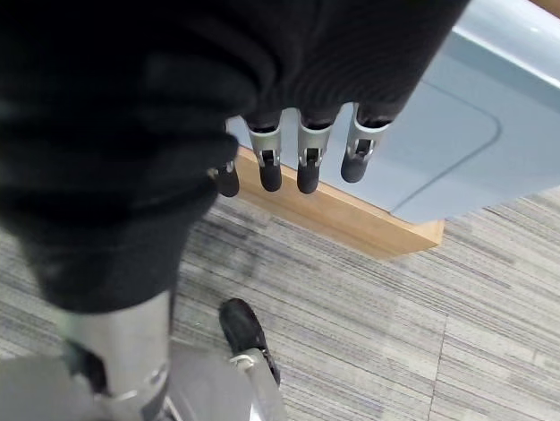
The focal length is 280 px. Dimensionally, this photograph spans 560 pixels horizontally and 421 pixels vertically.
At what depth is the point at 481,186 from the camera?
352 millimetres

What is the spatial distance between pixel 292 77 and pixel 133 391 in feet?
0.313

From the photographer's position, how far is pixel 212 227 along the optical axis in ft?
1.899

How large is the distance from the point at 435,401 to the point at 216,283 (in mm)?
512

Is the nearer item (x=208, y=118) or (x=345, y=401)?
(x=208, y=118)

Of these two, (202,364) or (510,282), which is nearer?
(202,364)

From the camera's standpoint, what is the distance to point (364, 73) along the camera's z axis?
0.082 meters

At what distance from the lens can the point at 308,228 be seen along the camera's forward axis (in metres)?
0.627

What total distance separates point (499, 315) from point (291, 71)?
2.739ft

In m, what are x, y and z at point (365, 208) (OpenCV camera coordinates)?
(0.142, -0.003, 0.477)

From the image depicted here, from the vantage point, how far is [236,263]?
1.863 ft

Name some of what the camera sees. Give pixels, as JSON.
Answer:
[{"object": "plastic box", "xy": [459, 150]}]

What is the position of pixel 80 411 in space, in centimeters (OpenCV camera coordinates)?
(-7.1, 7.1, 9.3)

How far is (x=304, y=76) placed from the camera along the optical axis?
0.083m

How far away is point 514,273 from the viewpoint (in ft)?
2.362

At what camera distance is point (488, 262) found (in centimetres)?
71.2

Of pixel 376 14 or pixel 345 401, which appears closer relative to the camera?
pixel 376 14

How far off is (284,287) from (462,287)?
42.9 cm
